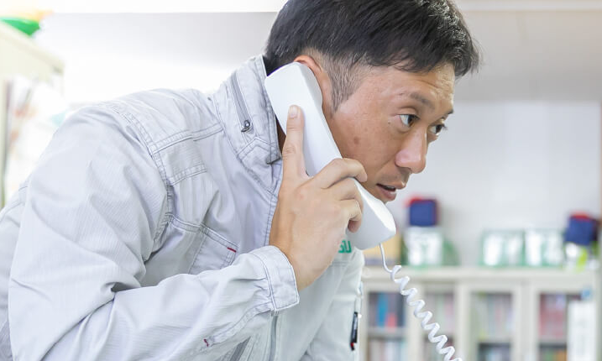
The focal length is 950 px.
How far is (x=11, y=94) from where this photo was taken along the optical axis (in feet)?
9.56

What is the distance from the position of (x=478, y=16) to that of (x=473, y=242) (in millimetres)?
2764

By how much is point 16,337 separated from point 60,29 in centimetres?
536

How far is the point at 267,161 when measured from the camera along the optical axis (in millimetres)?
1107

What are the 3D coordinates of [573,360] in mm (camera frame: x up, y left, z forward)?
(-1317, -1998, 6886)

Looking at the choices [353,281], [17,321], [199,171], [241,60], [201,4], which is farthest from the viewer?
[241,60]

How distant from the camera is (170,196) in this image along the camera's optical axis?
1.01 m

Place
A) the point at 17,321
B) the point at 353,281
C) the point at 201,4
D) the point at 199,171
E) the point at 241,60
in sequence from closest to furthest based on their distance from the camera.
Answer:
the point at 17,321 < the point at 199,171 < the point at 353,281 < the point at 201,4 < the point at 241,60

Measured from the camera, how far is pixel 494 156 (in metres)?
7.77

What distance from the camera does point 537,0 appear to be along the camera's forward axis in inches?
202

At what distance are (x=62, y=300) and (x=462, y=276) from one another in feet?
21.2

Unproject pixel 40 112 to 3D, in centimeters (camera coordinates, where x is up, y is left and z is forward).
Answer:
(21, 81, 300)

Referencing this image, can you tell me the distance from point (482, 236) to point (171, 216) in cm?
668

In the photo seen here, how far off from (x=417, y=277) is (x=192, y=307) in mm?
6418

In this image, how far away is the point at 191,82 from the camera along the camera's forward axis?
7.51 meters

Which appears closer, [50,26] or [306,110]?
[306,110]

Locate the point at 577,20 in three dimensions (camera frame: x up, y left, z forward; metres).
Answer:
(0.91, -1.57, 5.43)

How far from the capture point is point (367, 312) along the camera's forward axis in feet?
24.6

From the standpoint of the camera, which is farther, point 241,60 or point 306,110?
point 241,60

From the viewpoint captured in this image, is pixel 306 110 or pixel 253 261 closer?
pixel 253 261

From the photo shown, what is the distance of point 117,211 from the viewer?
0.92 metres

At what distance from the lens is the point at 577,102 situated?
25.3ft

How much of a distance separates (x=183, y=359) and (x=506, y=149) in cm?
713
